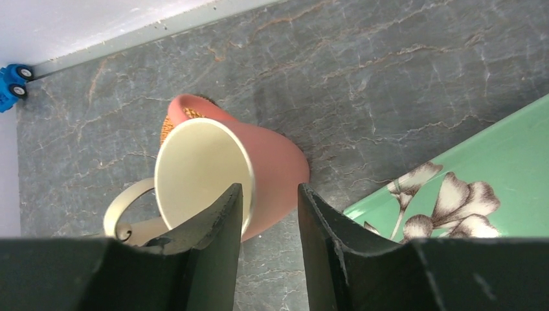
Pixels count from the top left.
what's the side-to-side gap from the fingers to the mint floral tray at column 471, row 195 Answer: 13.1 centimetres right
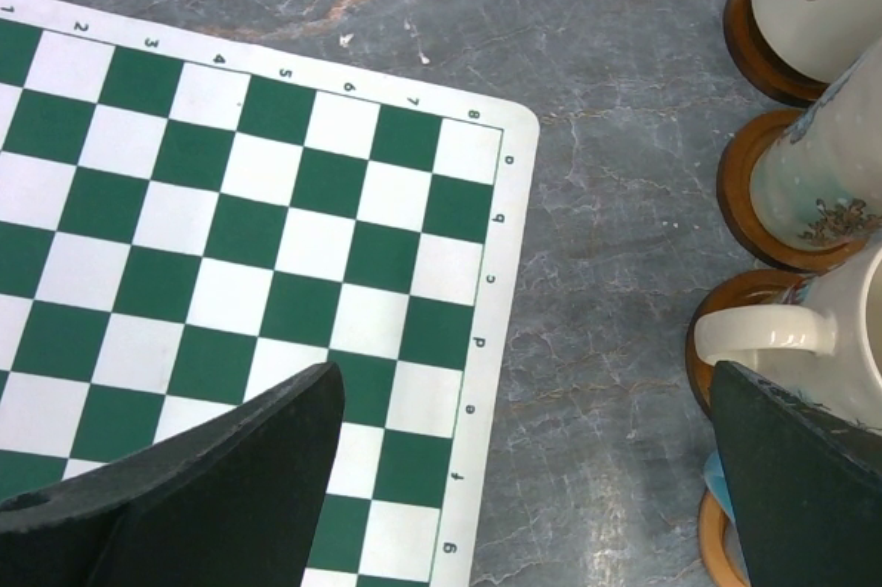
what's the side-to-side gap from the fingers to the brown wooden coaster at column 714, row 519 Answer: 10.3 centimetres right
